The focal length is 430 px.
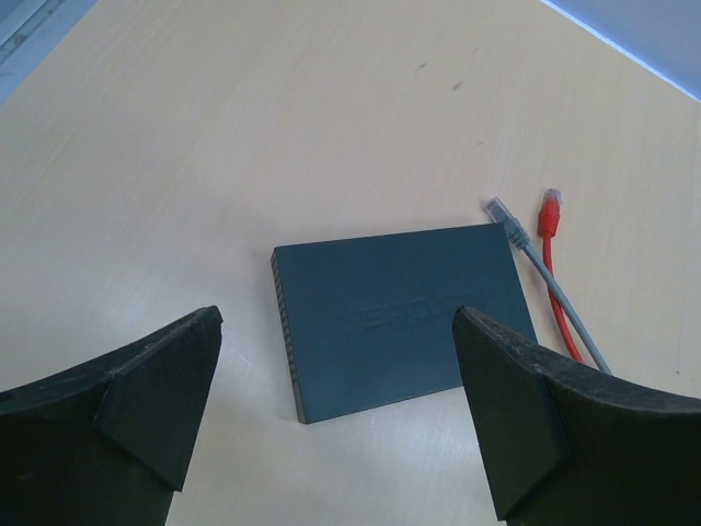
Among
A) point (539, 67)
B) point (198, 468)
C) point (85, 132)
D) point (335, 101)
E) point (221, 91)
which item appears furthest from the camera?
point (539, 67)

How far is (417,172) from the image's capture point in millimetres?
319

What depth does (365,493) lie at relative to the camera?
9.60 inches

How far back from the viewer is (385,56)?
13.48 inches

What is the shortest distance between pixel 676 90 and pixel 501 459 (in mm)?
506

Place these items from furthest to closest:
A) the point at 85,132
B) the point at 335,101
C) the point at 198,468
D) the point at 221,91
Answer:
the point at 335,101 > the point at 221,91 > the point at 85,132 > the point at 198,468

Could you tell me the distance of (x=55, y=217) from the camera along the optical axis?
0.239 m

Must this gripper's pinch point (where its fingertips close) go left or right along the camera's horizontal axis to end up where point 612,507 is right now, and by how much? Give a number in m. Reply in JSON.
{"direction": "right", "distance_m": 0.046}

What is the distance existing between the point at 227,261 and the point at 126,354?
0.164 meters

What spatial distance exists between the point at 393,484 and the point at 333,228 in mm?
162

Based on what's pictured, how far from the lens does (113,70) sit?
10.81 inches

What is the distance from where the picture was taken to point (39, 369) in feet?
0.712

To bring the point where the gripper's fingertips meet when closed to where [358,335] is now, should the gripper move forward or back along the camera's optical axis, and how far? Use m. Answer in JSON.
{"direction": "forward", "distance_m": 0.095}

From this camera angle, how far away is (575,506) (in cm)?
7.4

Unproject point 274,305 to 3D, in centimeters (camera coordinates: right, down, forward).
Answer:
(-4.8, 2.2, 26.1)

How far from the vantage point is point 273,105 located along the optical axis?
0.300 metres

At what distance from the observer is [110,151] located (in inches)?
10.19

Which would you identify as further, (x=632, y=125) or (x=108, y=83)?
(x=632, y=125)

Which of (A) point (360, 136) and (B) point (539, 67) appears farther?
(B) point (539, 67)

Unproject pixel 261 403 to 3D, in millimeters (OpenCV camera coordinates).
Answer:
(-52, 76, 242)

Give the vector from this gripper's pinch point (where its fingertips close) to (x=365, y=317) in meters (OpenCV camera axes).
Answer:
(0.013, 0.012, 0.099)

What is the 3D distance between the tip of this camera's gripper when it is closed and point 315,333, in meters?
0.092

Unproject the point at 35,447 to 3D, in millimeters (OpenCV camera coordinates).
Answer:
(-48, 27, 64)

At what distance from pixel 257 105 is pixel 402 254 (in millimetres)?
146

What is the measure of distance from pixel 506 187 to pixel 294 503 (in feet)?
0.880

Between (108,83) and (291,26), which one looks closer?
(108,83)

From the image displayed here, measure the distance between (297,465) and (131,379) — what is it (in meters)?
0.171
